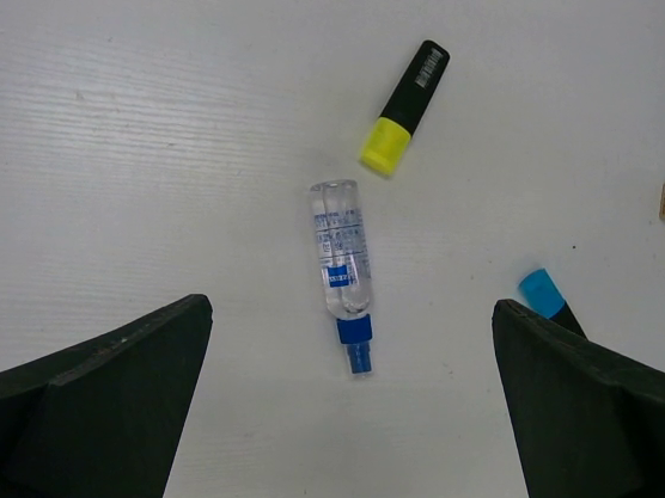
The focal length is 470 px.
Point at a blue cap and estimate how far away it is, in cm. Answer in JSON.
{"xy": [540, 290], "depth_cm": 35.6}
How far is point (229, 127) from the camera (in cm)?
30.6
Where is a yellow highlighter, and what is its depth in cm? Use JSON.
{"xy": [398, 121], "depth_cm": 32.5}
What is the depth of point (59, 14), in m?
0.279
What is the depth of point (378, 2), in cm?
34.0
